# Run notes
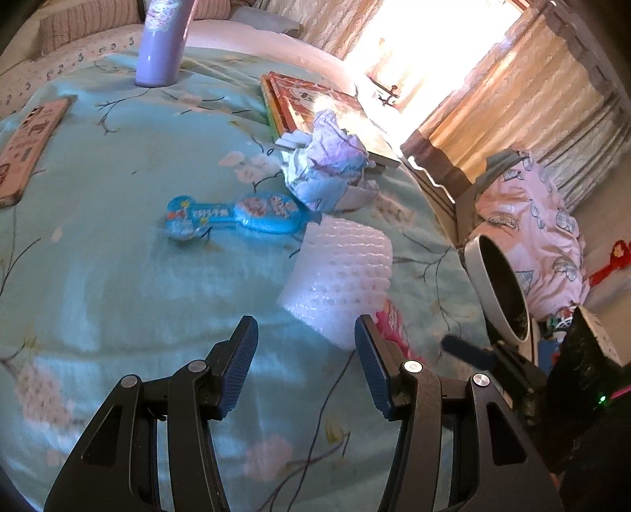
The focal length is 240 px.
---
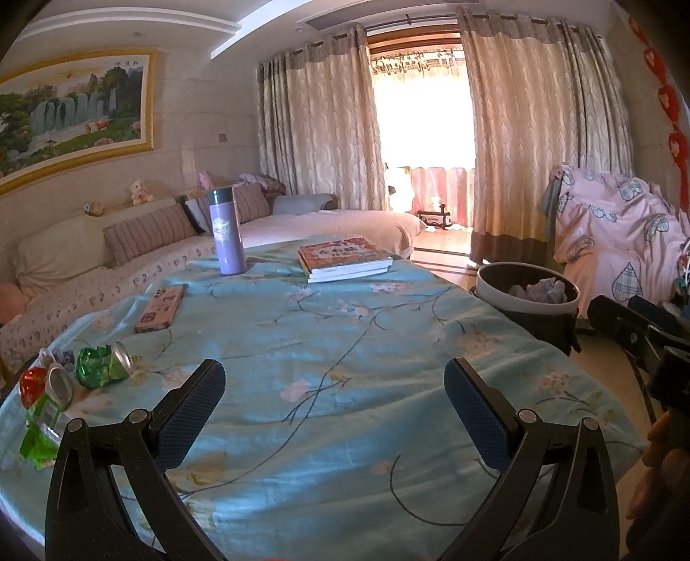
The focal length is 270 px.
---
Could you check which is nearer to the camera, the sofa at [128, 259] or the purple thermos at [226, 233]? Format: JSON {"estimate": "purple thermos"}
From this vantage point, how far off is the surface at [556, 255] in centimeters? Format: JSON {"estimate_cm": 112.1}
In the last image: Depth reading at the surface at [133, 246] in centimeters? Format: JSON {"estimate_cm": 144.7}
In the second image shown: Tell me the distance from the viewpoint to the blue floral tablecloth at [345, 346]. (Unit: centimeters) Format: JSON {"estimate_cm": 30.3}
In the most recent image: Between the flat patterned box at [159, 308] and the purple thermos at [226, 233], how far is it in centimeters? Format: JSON {"estimate_cm": 21.1}
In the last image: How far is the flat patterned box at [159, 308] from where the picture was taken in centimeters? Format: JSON {"estimate_cm": 41.8}
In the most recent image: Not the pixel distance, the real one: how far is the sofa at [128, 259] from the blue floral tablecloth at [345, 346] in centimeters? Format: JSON {"estimate_cm": 177.2}
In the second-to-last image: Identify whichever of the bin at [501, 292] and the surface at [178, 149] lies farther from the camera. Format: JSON {"estimate": "bin at [501, 292]"}
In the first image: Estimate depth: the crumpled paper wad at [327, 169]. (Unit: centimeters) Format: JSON {"estimate_cm": 17.5}
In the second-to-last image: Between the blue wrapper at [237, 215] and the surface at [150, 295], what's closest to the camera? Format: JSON {"estimate": "surface at [150, 295]"}
